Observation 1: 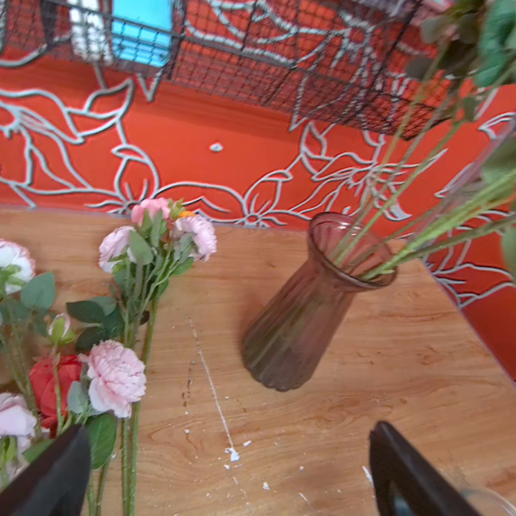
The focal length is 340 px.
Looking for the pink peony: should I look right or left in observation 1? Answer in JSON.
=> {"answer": "left"}
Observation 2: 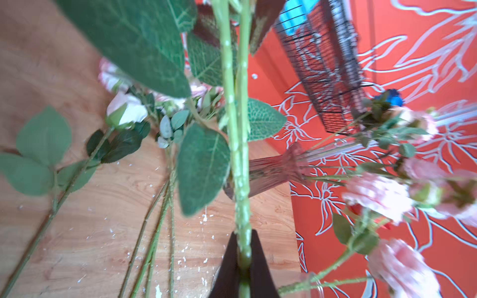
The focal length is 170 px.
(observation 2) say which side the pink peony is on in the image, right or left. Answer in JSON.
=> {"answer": "right"}
